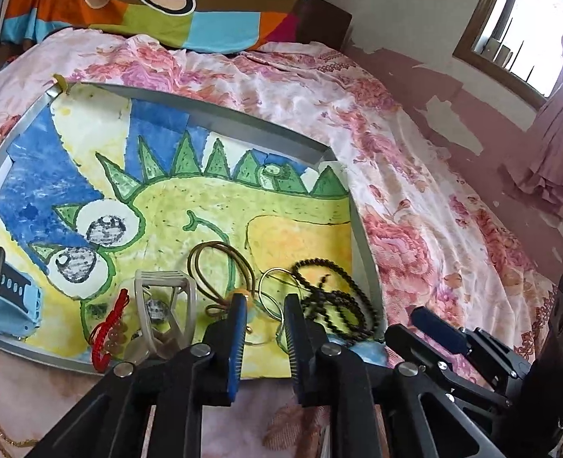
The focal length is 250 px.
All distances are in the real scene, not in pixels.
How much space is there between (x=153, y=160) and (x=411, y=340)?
0.819ft

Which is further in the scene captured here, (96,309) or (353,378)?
(96,309)

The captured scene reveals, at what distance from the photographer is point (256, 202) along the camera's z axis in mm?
241

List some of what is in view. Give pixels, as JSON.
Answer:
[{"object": "shallow metal tray", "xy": [1, 164]}, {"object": "clear bangle", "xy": [263, 297]}, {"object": "blue watch", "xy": [1, 284]}, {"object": "red cord bracelet", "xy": [104, 330]}, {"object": "black bead necklace", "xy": [335, 297]}]

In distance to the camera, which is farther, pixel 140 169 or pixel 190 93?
pixel 190 93

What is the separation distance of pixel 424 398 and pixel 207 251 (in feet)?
0.560

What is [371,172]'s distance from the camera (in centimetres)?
44.2

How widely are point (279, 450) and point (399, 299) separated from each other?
0.183m

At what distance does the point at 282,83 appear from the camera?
0.648 meters

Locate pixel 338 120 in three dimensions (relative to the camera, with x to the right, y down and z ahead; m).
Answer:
(0.148, -0.275, 0.593)

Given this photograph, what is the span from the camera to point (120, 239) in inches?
6.19

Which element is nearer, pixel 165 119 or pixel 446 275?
pixel 165 119

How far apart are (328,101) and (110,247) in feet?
2.355

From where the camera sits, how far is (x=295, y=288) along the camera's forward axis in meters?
0.208

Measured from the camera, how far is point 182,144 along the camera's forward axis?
0.229 m

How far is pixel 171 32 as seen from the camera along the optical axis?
0.681 m

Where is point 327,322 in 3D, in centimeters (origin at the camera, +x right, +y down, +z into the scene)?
(3.8, 7.5, 19.4)

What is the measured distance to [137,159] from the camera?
0.649 feet
